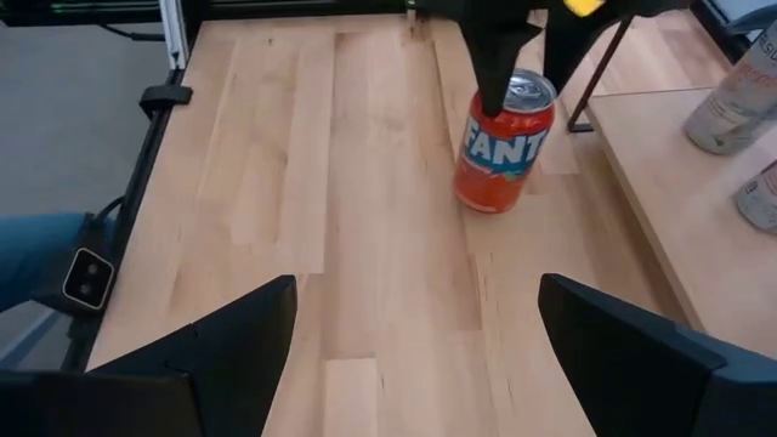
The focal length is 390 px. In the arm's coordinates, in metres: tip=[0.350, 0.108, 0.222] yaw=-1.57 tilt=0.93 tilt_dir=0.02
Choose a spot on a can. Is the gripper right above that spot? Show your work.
Can: at (503, 140)
Going straight down, the gripper lands at: (407, 408)
Error right in the image ≈ 0.076 m
Error up in the image ≈ 0.172 m
Image right, in the arm's axes = (cos(yaw), sin(yaw)) = (cos(-1.57), sin(-1.57)) = (0.001, -1.000)
Image up, in the arm's axes = (-sin(yaw), cos(yaw)) = (1.000, 0.001)
Move = error right · image right + error up · image up = 0.076 · (0.001, -1.000) + 0.172 · (1.000, 0.001) = (0.172, -0.076) m
Target = tip + move = (0.350, 0.108) + (0.172, -0.076) = (0.522, 0.032) m
Length of the move = √(0.172² + (-0.076)²) = 0.188 m
Lined up (within 0.02 m)? 0.188 ≥ 0.02, so no
